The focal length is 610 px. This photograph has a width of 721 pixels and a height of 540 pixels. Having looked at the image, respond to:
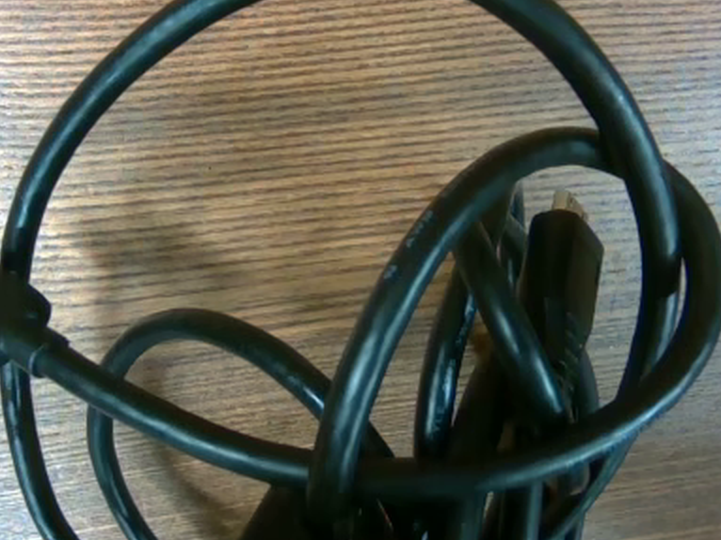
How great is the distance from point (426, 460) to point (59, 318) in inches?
4.07

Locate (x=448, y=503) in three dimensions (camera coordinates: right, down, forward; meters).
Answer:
(0.012, 0.032, 0.082)

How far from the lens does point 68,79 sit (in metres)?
0.133

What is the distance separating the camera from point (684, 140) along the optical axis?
16.5cm

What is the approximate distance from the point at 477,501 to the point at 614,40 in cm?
12.4

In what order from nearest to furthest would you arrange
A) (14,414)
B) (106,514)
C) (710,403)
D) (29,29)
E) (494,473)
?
(494,473) → (14,414) → (29,29) → (106,514) → (710,403)

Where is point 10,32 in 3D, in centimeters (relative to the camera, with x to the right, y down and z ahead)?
(-7.6, -5.1, 12.9)

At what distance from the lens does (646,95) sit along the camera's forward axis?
0.161 meters

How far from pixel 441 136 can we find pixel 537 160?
65mm

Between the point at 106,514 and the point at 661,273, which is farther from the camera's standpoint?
the point at 106,514

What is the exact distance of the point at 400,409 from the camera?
16.5 centimetres

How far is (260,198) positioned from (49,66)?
5.5 centimetres

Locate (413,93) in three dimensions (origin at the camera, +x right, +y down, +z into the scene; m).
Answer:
(0.012, -0.042, 0.149)

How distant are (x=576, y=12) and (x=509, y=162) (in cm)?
8.6

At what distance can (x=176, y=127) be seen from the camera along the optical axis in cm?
14.0

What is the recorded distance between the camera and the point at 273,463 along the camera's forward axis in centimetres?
8.2

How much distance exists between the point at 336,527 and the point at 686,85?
0.481ft

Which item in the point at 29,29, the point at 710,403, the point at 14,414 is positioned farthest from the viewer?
the point at 710,403

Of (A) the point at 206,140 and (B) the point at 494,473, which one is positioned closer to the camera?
(B) the point at 494,473

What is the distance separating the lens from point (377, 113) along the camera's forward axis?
148mm

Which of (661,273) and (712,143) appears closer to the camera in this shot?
(661,273)

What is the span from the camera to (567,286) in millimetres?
101

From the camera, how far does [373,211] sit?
0.153 meters
